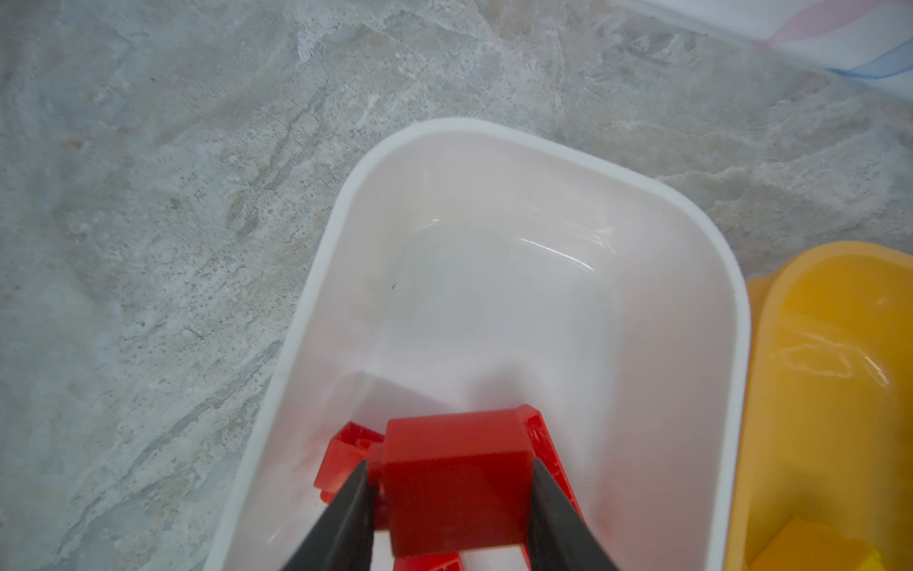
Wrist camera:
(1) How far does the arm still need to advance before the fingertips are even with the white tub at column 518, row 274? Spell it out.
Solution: four inches
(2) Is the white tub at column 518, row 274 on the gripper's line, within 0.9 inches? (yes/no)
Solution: no
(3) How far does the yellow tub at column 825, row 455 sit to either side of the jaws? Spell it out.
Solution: right: nine inches
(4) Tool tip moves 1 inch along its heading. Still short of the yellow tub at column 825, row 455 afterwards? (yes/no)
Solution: yes
